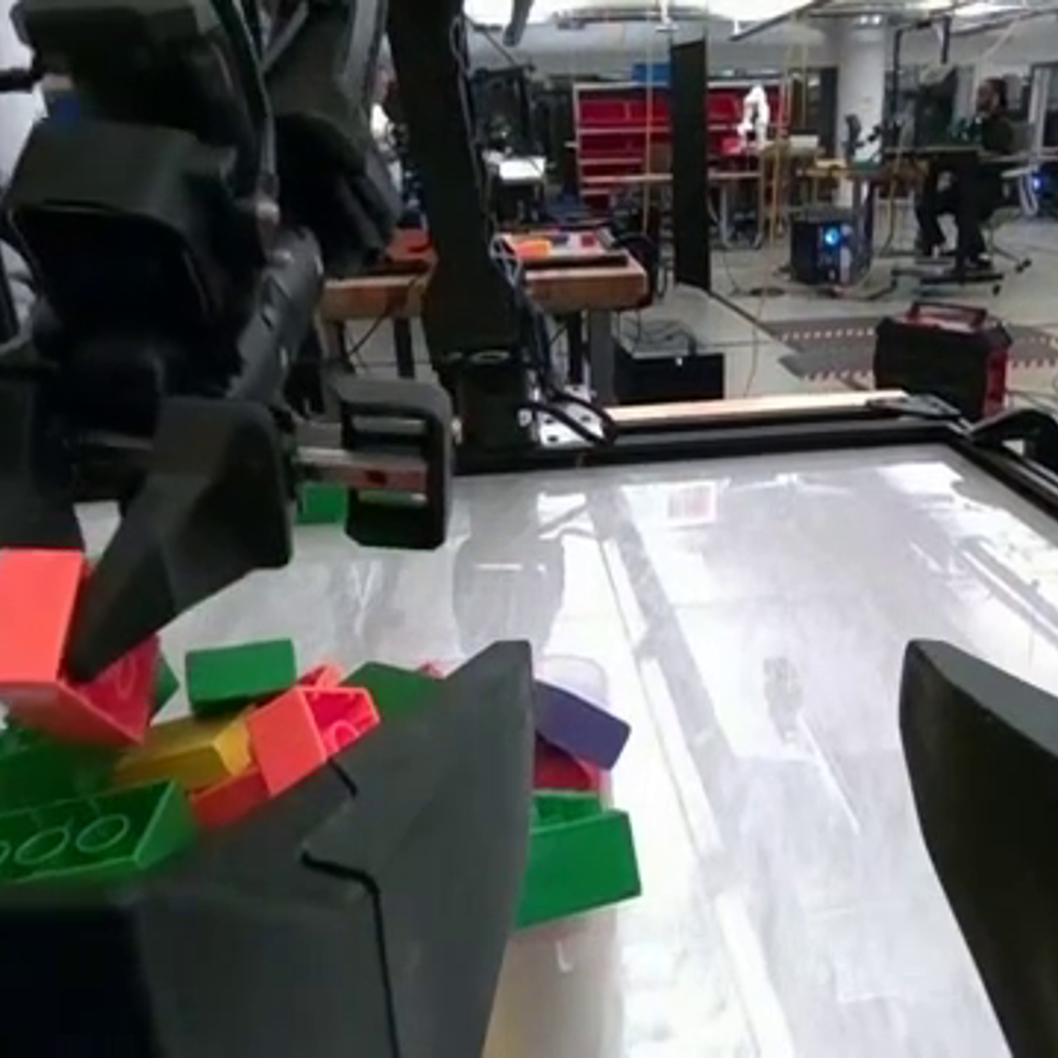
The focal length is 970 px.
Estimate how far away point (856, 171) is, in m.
4.42
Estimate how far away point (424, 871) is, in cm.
6.7
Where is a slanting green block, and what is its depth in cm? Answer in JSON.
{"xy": [245, 674], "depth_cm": 26.0}
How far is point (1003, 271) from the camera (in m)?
4.51
